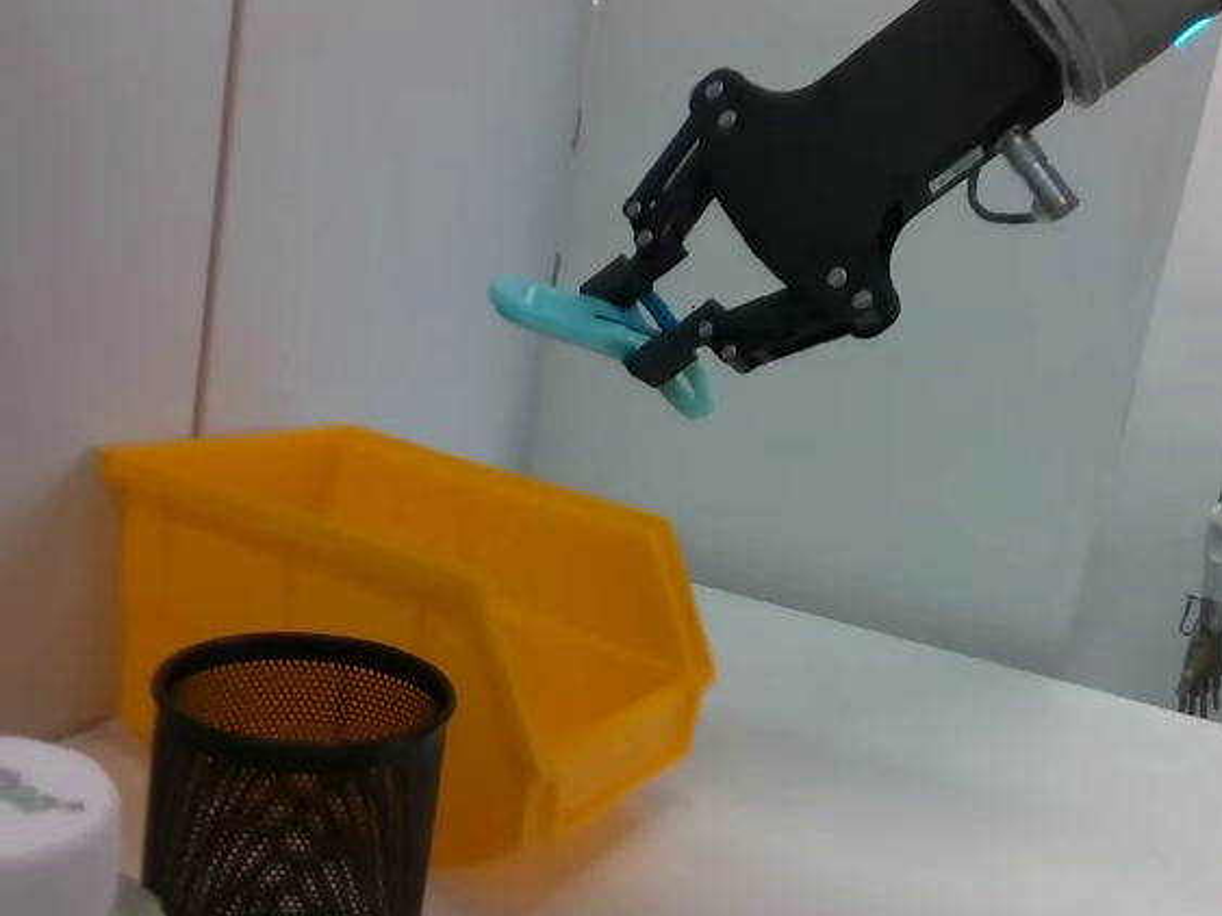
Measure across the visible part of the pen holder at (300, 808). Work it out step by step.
Actual size ~ 7.6 cm
Edge pixels: (147, 810), (433, 827)
Size in the image = sqrt((433 - 147)**2 + (827 - 810)**2) = 287 px
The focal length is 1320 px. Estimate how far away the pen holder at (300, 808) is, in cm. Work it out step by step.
Distance = focal length * actual size / size in the image = 1320 * 7.6 / 287 = 35.0 cm
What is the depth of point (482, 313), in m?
0.833
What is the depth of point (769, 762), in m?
0.637
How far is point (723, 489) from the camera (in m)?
0.927
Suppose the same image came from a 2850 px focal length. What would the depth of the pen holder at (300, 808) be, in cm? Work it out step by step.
Distance = focal length * actual size / size in the image = 2850 * 7.6 / 287 = 75.5 cm
